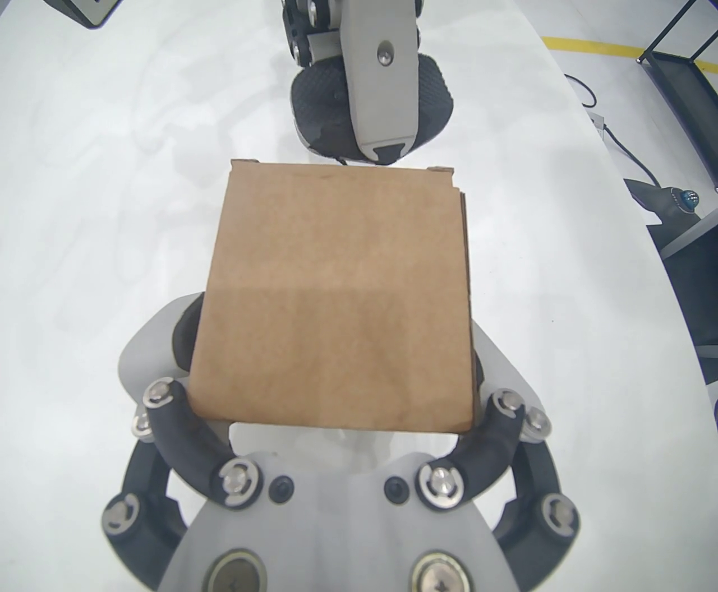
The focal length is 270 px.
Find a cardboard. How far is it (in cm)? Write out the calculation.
Pixel: (337, 315)
Edges: (206, 291), (469, 301)
Size in the image = sqrt((469 - 206)**2 + (301 - 291)**2) = 263 px
Real size ~ 8.2 cm
Distance from the camera = focal length * real size / size in the image = 270 * 8.2 / 263 = 8.4 cm
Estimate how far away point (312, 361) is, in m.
0.077
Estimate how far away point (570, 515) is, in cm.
5.8
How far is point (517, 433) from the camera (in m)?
0.071
